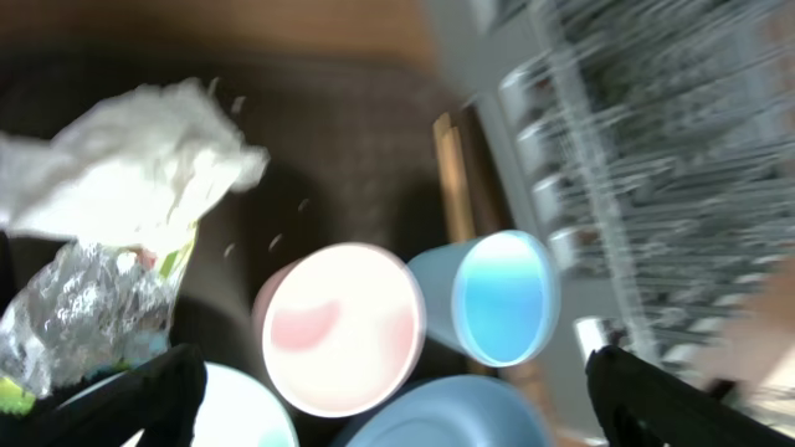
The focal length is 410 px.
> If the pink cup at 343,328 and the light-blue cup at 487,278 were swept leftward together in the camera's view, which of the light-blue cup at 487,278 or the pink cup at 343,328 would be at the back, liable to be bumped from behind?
the light-blue cup
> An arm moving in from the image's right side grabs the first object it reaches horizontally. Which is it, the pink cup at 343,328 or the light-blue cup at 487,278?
the light-blue cup
